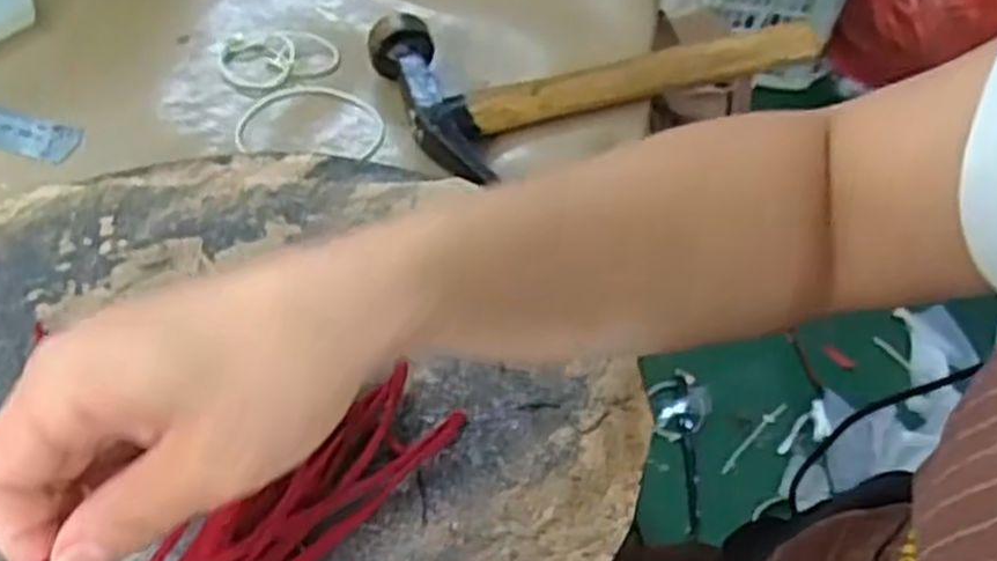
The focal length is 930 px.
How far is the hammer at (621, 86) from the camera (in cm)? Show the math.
Edges: (366, 46), (820, 54)
Real size parallel to the image plane: about 24.7 cm
Size in the image = sqrt((820 - 366)^2 + (54 - 46)^2) = 454 px
Depth = focal length * real size / size in the image = 930 * 24.7 / 454 = 50.6 cm
